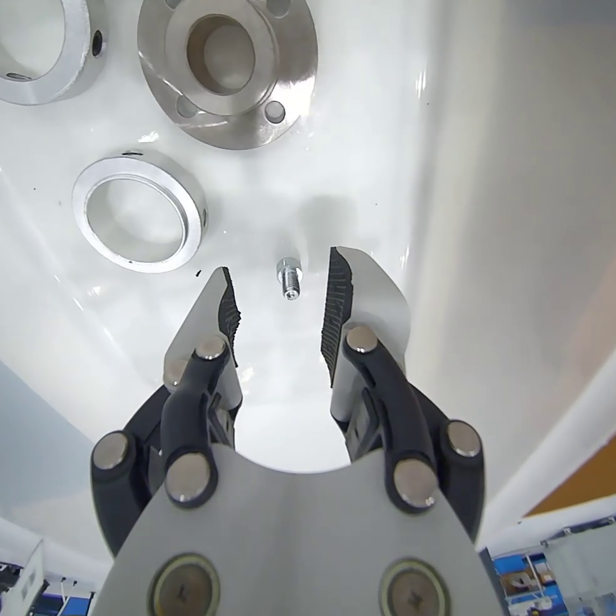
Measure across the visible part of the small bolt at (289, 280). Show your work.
Actual size ≈ 2.1 cm
Edge pixels: (289, 257), (289, 300)
Size in the image = 300 - 257 = 43 px
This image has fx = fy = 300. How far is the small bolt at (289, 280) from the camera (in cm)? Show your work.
Depth = focal length × actual size / size in the image = 300 × 2.1 / 43 = 14.7 cm
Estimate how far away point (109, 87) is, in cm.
10.0
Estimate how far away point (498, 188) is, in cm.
11.7
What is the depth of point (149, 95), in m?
0.102
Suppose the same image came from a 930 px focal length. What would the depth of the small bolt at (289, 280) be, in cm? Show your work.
Depth = focal length × actual size / size in the image = 930 × 2.1 / 43 = 45.4 cm
